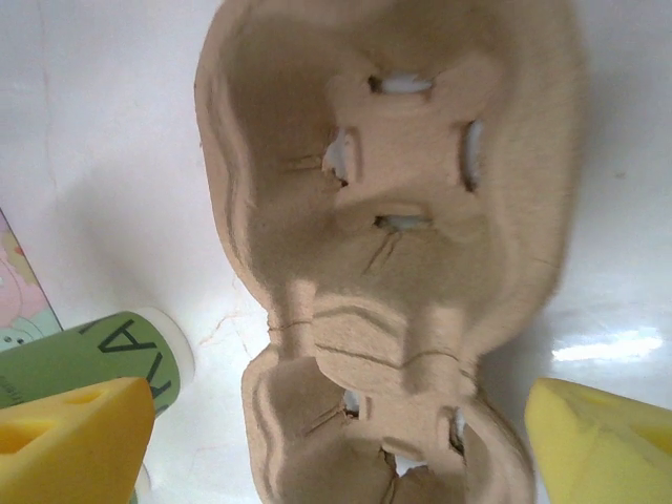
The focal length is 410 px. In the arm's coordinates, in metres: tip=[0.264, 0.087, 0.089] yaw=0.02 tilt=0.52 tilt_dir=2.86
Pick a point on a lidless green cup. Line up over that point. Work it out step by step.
Lidless green cup: pixel (139, 341)
Spot straight below the gripper: (391, 338)
Error right in the picture ~ -0.153 m
Error up in the picture ~ -0.056 m
Picture right, in the arm's axes = (cos(yaw), sin(yaw)) = (cos(0.02), sin(0.02)) = (1.000, 0.020)
Picture up, in the arm's axes = (-sin(yaw), cos(yaw)) = (-0.020, 1.000)
Move = error right * picture right + error up * picture up = -0.153 * (1.000, 0.020) + (-0.056) * (-0.020, 1.000) = (-0.152, -0.059) m
Target = tip + move = (0.264, 0.087) + (-0.152, -0.059) = (0.112, 0.028) m
Length of the move = sqrt((-0.152)**2 + (-0.059)**2) = 0.163 m
Lined up before moving (within 0.02 m)? 0.163 >= 0.02, so no
